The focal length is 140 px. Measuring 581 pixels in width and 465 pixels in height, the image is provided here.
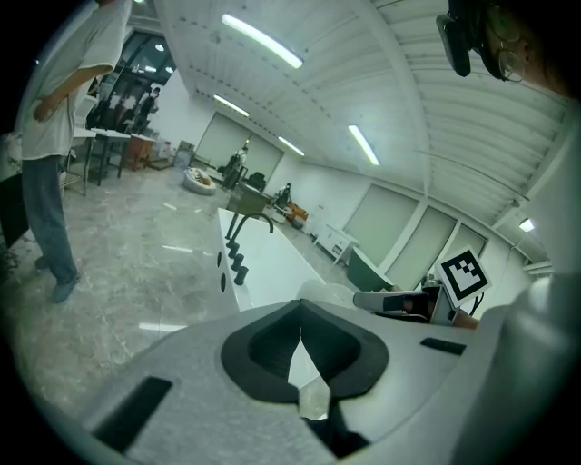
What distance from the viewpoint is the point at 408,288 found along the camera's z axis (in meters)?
2.52

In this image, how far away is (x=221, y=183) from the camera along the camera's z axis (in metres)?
4.72

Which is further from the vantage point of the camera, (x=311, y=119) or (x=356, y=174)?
(x=356, y=174)

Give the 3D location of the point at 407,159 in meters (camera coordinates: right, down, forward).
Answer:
(2.264, -1.490, 2.105)

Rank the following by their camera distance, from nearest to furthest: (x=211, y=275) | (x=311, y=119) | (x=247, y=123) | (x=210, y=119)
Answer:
1. (x=211, y=275)
2. (x=311, y=119)
3. (x=210, y=119)
4. (x=247, y=123)

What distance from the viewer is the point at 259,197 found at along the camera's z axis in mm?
2320

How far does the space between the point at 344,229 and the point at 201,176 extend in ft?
13.74

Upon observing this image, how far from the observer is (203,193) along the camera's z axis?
9.500 ft

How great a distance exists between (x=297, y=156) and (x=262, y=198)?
481.9cm

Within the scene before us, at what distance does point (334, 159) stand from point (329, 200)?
143.7 cm

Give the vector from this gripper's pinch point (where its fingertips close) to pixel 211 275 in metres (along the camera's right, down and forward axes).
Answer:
(-0.649, 0.273, 0.831)

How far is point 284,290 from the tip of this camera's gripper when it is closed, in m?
1.22

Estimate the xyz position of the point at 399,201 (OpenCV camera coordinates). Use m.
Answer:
(2.767, -0.847, 3.049)

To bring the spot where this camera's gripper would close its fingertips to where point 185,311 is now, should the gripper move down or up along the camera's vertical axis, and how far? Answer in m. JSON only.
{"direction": "down", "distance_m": 0.499}

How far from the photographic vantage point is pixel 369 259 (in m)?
3.33

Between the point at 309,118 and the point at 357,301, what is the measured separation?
3.91 meters

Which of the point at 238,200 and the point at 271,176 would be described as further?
the point at 271,176

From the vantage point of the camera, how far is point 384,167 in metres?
2.94

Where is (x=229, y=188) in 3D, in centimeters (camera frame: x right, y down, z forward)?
(-224.8, -155.2, 436.0)

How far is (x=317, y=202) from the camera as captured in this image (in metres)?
4.98

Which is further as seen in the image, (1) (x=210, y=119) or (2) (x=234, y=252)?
(1) (x=210, y=119)

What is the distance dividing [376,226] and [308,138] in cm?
338.0

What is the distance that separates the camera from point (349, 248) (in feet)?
11.10

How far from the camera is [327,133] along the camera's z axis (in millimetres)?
3049

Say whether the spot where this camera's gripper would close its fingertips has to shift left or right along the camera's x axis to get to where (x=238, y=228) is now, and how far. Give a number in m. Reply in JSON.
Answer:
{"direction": "left", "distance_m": 0.340}

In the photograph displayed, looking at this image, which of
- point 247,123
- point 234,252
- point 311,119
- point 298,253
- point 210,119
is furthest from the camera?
point 247,123

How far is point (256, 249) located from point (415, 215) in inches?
142.96
